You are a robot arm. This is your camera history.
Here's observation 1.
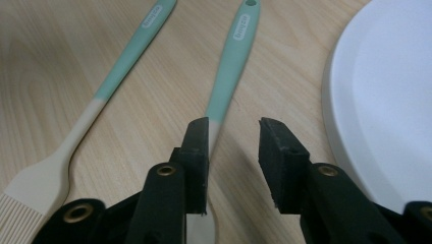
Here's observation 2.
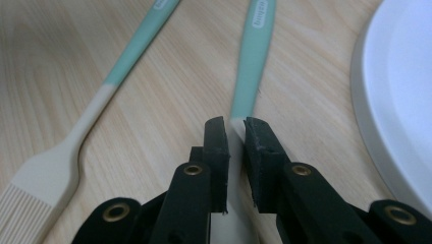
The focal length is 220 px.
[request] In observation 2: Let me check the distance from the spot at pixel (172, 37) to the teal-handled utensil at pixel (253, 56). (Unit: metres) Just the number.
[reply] 0.057
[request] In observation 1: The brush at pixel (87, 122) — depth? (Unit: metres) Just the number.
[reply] 0.139
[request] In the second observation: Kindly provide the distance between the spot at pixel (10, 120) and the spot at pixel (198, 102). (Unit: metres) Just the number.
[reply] 0.116
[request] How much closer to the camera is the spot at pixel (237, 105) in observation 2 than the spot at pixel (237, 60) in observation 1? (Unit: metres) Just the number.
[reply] 0.038
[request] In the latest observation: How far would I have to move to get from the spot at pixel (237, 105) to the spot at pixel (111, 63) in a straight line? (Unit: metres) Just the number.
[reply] 0.094
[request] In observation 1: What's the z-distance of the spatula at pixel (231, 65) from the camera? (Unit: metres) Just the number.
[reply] 0.140
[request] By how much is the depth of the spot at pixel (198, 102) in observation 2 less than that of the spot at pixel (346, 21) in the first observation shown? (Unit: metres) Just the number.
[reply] 0.028
